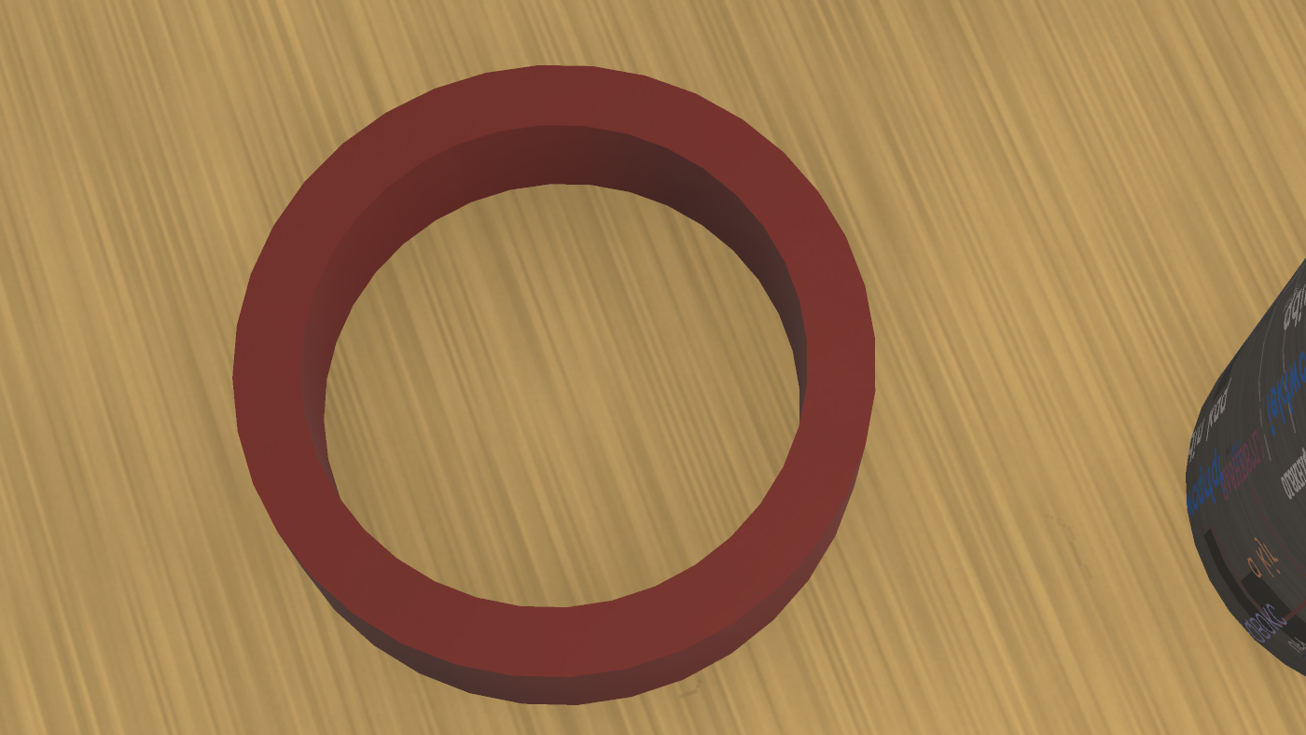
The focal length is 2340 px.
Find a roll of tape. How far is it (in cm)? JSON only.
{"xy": [482, 160], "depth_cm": 37.0}
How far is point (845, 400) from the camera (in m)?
0.35
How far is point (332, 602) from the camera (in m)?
0.35
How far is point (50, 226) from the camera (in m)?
0.38
